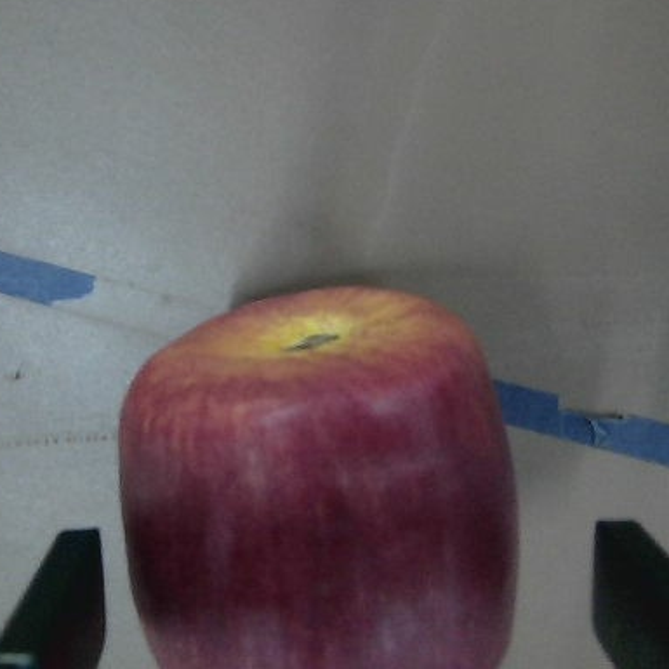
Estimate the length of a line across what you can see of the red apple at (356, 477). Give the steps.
Actual size ≈ 6.8 cm
Edges: (120, 477), (511, 477)
Apparent size = 511 - 120 = 391 px
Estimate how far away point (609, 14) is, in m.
0.164
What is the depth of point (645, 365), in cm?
17.9
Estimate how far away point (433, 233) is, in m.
0.177
